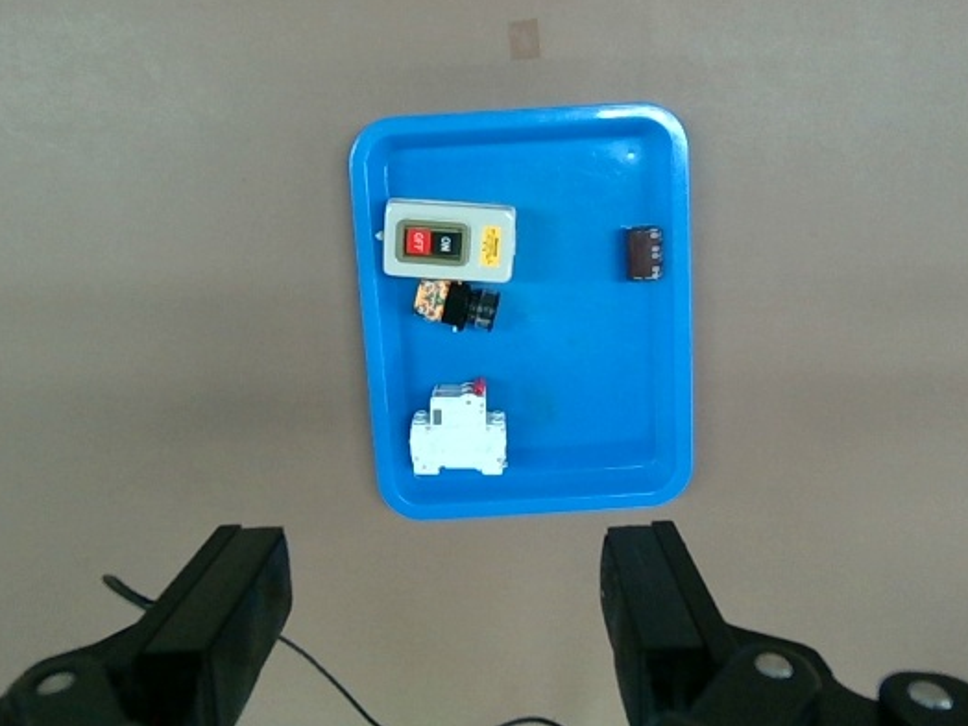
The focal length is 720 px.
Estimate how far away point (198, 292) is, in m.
0.601
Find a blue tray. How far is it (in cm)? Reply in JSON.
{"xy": [582, 359], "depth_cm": 61.2}
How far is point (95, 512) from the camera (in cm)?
63.5
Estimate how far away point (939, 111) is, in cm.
57.8
